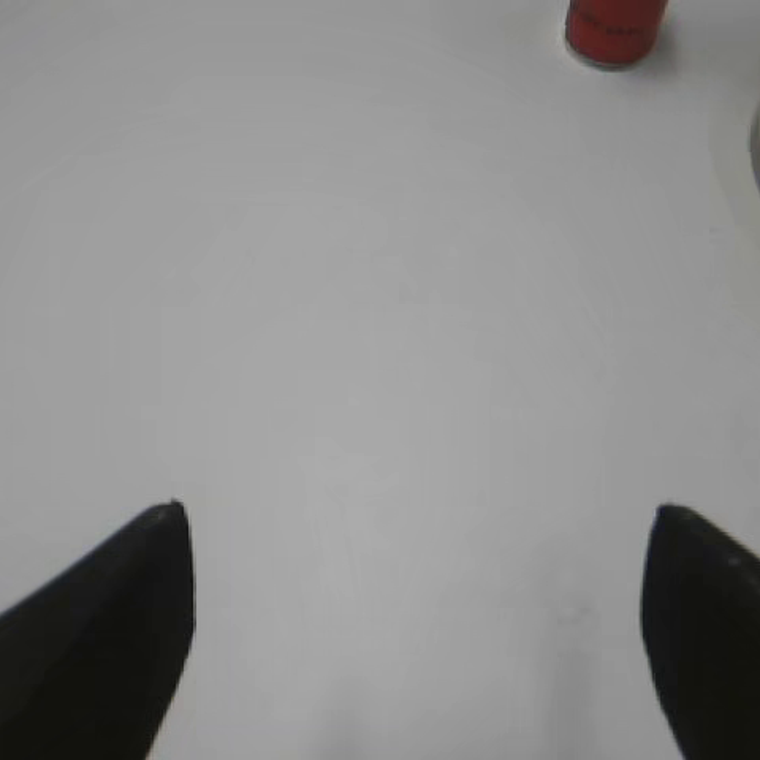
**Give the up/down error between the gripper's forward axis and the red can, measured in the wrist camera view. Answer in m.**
0.090 m up

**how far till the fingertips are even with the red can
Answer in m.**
0.374 m

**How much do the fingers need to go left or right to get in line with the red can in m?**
0.112 m to the right

